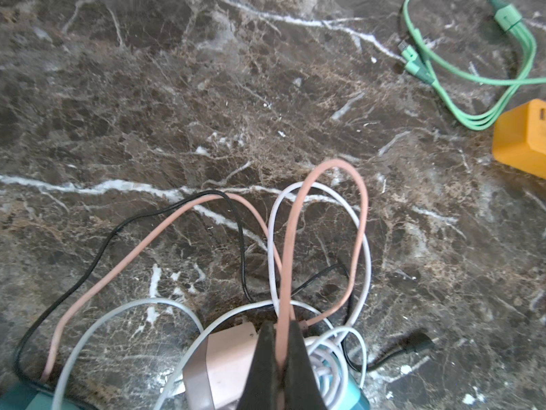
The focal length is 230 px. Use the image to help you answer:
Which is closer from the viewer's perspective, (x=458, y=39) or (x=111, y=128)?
(x=111, y=128)

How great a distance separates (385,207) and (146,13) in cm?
26.2

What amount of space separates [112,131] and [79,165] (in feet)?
0.11

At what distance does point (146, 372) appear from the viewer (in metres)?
0.16

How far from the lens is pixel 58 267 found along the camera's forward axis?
0.17 meters

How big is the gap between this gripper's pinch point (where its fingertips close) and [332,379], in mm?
91

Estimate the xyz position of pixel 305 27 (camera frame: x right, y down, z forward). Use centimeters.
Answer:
(3.2, -15.8, 21.9)

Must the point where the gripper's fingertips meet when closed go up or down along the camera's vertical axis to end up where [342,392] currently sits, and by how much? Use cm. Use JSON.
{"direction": "down", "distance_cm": 6.4}

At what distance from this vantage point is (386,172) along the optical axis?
210mm

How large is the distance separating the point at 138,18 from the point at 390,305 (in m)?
0.31

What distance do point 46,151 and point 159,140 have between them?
7.9 centimetres

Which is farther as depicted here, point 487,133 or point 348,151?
point 487,133

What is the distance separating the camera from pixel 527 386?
0.655 feet

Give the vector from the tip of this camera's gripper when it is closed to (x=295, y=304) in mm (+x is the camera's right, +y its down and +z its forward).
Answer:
(16, 21, 83)

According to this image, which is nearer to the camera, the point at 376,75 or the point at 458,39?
the point at 376,75

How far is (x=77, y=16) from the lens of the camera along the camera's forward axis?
0.19m

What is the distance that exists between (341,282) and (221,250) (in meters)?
0.10

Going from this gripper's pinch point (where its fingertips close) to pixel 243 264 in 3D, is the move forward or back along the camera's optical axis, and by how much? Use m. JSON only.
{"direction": "forward", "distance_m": 0.086}

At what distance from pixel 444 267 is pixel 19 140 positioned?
357 mm

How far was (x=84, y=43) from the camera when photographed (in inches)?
7.43

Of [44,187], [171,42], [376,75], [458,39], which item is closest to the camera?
[44,187]

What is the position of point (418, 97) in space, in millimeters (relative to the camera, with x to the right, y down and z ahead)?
(147, -100, 226)

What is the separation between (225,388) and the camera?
13.7 cm

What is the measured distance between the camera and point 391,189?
0.682ft

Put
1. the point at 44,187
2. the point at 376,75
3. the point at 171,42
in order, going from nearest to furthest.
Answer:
the point at 44,187 < the point at 171,42 < the point at 376,75

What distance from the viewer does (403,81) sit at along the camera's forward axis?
22.6cm

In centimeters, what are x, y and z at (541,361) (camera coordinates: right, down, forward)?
(24.8, 13.5, 20.5)
